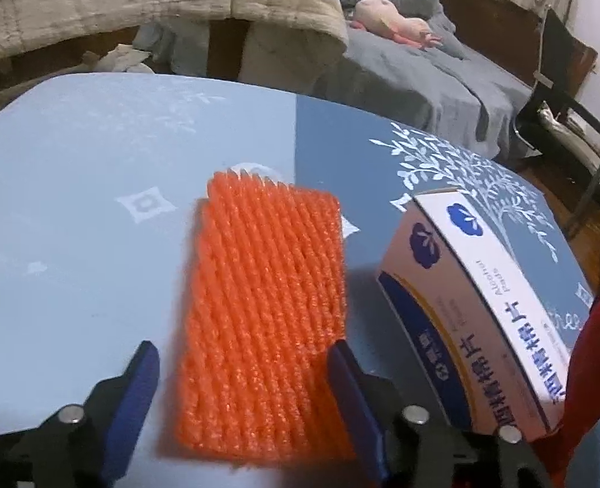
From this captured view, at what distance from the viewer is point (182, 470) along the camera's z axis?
0.295 feet

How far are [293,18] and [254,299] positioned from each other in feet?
1.540

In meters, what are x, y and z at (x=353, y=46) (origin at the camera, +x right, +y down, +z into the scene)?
(0.161, -0.529, 0.812)

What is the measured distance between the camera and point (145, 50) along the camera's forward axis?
5.448 feet

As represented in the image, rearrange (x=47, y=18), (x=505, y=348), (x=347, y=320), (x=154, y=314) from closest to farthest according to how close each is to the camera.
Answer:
(x=505, y=348)
(x=154, y=314)
(x=347, y=320)
(x=47, y=18)

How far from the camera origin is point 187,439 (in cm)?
9.1

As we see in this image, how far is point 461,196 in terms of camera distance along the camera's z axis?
0.139 m

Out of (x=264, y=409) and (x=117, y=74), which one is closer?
(x=264, y=409)

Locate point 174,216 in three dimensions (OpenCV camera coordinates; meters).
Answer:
(-0.063, -0.015, 0.165)

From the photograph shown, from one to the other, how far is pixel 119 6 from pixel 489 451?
1.696 feet

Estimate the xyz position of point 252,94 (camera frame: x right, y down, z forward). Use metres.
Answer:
(-0.038, -0.133, 0.284)

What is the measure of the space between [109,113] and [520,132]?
1388mm

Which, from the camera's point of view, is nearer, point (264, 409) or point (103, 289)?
point (264, 409)

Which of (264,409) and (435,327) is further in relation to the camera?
(435,327)

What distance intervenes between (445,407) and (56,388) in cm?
15.4

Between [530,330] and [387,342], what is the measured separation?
0.216 ft

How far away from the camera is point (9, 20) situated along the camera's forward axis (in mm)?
232

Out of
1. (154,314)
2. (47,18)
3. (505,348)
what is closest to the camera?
(505,348)

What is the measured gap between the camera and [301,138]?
248mm

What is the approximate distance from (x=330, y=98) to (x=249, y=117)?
0.710 metres

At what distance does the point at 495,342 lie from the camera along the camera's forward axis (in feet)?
0.326

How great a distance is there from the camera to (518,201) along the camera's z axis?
0.967 ft

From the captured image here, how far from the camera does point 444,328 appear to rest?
124 mm
